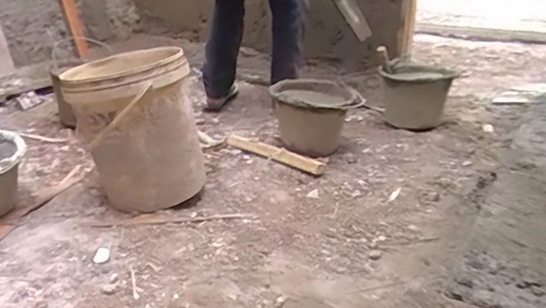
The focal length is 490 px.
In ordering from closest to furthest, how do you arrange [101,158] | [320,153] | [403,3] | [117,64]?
[101,158], [117,64], [320,153], [403,3]

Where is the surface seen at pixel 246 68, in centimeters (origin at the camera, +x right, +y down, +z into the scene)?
(-13.0, -41.5, 238.5)

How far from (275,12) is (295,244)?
2.878 ft

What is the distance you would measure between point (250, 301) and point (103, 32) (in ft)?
7.343

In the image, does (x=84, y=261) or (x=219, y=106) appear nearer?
(x=84, y=261)

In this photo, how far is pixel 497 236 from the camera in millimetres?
1029

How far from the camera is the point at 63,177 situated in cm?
143.8

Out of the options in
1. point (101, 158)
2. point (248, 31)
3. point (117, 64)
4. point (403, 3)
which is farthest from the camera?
point (248, 31)

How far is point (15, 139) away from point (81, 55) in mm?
915

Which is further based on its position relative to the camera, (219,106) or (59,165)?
(219,106)

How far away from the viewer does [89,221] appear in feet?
3.936

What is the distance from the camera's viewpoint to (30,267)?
1.036 m

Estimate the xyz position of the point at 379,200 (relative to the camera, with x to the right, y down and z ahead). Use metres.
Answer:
(0.285, 0.124, 1.308)

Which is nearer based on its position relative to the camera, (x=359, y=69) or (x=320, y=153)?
(x=320, y=153)

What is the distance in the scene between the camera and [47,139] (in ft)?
5.545

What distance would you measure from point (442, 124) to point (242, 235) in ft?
3.214

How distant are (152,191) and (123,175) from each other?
78 millimetres

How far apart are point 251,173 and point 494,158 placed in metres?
0.807

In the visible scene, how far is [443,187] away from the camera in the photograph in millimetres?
1393

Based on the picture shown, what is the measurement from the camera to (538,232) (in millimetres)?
1053

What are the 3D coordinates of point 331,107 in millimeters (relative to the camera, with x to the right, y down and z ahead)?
(177, -140, 1474)

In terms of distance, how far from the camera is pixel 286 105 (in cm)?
149.5

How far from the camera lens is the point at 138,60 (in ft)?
4.561
